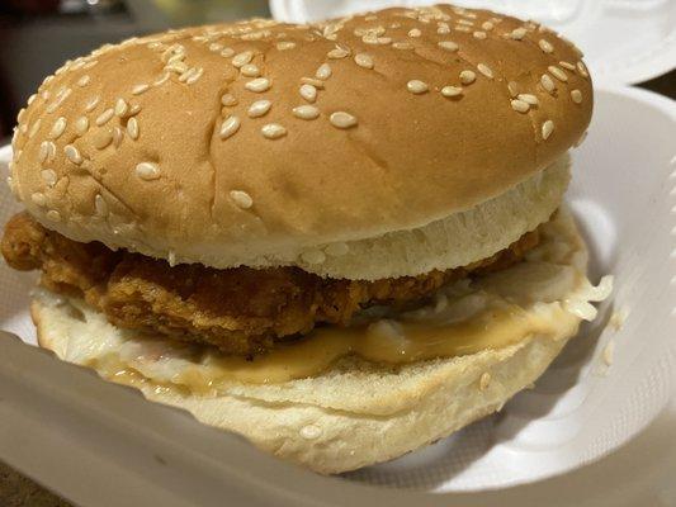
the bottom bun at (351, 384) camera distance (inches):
8
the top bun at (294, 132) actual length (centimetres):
11
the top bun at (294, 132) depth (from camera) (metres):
0.20
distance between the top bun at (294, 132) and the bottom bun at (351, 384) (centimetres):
5
